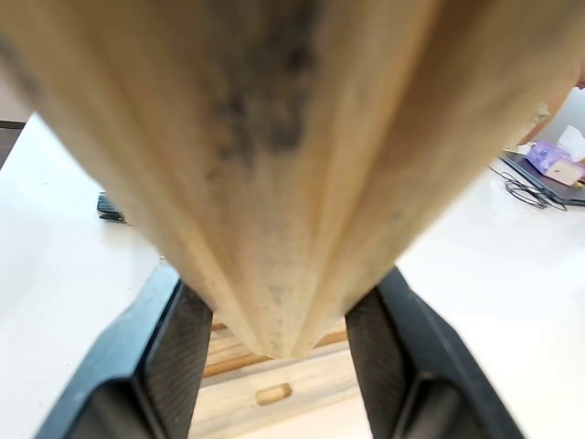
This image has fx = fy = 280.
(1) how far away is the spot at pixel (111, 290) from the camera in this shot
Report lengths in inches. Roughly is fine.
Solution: 10 in.
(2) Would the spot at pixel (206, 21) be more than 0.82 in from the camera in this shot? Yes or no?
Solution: Yes.
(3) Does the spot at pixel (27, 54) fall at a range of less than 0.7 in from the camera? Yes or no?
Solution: No.
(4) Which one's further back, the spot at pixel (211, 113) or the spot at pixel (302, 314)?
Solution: The spot at pixel (302, 314).
